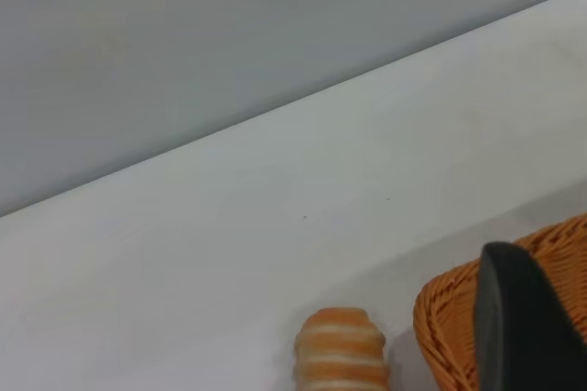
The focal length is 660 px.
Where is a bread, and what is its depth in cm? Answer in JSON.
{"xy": [342, 360], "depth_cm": 43.2}
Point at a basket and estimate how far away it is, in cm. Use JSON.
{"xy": [448, 304], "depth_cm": 40.4}
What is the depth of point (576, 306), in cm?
46.4
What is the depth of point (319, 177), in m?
0.57
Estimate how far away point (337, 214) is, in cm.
55.0
